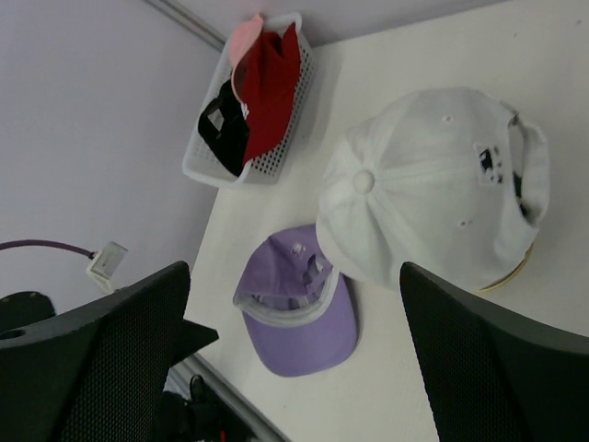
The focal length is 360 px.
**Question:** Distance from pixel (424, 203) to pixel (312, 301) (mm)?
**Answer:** 367 mm

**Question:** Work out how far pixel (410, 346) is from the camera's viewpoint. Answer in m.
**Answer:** 0.465 m

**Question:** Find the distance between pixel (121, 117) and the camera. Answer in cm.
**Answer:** 76.0 cm

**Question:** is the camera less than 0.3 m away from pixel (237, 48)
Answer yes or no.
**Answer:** no

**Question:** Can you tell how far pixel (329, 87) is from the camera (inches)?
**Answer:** 27.4 in

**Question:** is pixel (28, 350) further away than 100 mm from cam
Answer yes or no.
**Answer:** no

